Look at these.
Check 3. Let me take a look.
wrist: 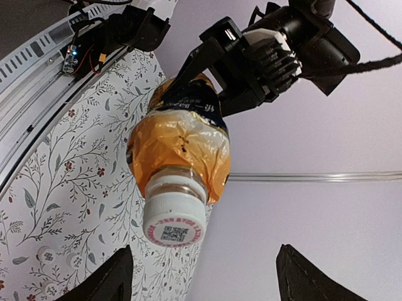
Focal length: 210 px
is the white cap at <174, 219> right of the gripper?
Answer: No
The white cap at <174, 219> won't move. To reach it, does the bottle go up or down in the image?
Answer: down
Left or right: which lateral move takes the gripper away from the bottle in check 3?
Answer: right
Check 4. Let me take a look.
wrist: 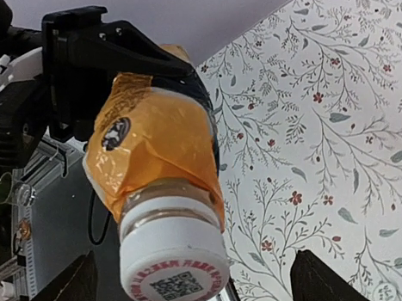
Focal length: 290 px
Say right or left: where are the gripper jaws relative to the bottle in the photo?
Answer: right
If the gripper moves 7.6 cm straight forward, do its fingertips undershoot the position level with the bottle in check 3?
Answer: No
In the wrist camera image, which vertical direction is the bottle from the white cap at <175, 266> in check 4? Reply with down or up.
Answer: up
